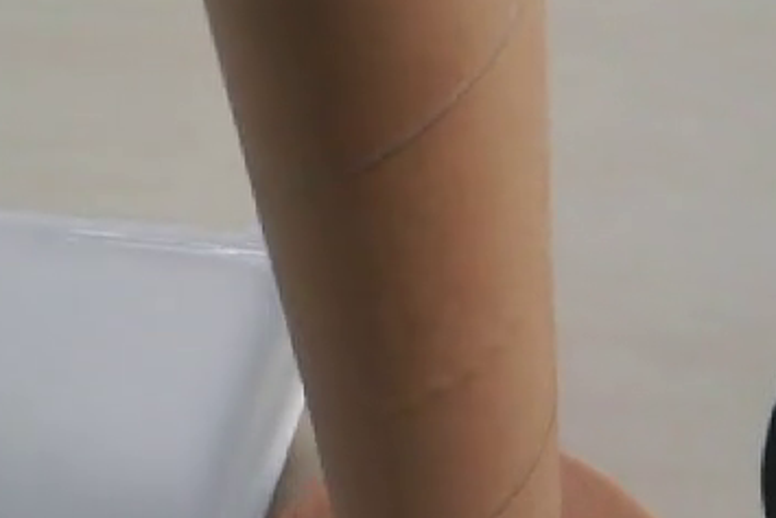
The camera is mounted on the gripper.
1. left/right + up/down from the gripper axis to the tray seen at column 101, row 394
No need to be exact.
left 8 cm / down 15 cm
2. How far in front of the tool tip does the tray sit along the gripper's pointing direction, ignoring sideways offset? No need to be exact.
around 22 cm
